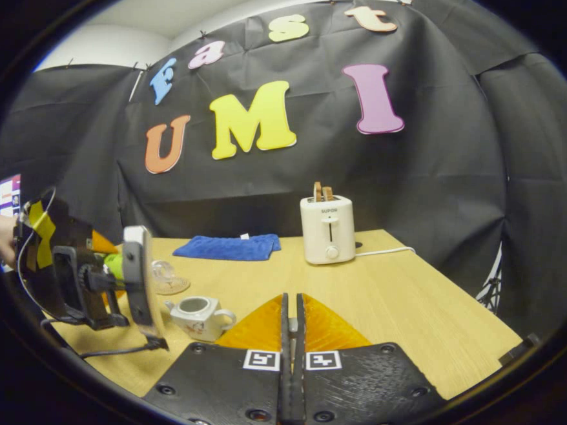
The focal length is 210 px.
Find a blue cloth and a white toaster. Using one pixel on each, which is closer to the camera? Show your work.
Blue cloth: at (206, 247), depth ≈ 67.1 cm
White toaster: at (329, 243), depth ≈ 48.1 cm
Depths: 48.1 < 67.1
Closer: white toaster
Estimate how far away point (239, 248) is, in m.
0.650
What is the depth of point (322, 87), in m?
0.623
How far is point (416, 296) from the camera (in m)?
0.291
